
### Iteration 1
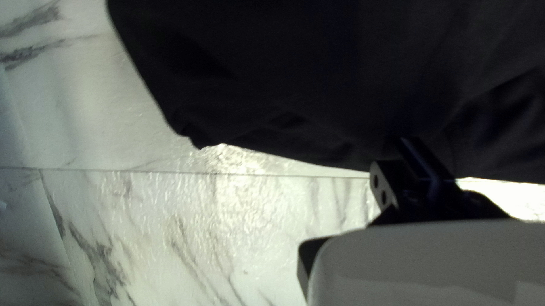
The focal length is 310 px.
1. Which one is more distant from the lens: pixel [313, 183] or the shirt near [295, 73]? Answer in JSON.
{"answer": "pixel [313, 183]"}
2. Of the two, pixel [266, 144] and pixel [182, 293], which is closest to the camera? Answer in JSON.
{"answer": "pixel [266, 144]"}

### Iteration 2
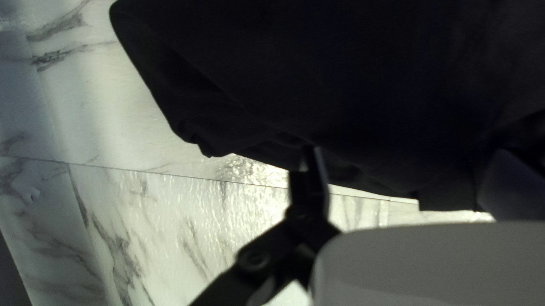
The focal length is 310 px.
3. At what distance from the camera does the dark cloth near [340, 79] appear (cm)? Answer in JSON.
{"answer_cm": 12.5}
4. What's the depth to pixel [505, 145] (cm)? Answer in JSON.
{"answer_cm": 14.7}
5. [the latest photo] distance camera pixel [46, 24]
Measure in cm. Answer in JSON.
{"answer_cm": 25.3}
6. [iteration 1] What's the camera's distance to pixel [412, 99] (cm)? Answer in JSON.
{"answer_cm": 14.5}
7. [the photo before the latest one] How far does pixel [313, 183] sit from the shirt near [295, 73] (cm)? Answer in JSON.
{"answer_cm": 11.5}
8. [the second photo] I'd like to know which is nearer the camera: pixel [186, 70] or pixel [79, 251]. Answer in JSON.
{"answer": "pixel [186, 70]"}
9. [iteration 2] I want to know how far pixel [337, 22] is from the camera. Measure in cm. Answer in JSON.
{"answer_cm": 11.6}
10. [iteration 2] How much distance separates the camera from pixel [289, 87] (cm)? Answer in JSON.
{"answer_cm": 12.9}
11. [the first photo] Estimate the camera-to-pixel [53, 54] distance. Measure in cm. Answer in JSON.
{"answer_cm": 24.5}
